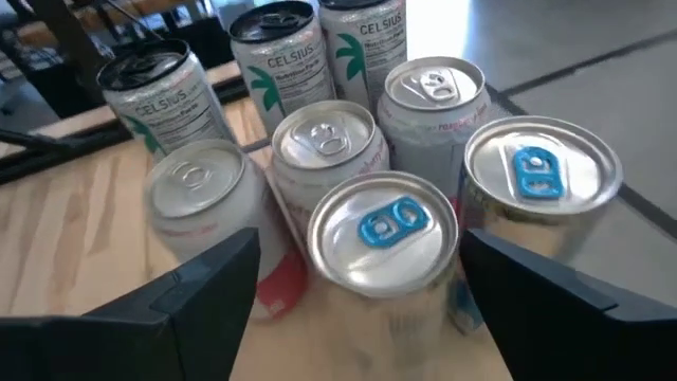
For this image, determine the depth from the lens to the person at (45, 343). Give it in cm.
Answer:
No person visible
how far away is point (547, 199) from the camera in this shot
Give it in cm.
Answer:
12.0 centimeters
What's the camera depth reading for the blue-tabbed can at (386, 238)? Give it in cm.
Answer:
12.2 centimeters
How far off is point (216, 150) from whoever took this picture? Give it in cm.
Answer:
19.2 centimeters
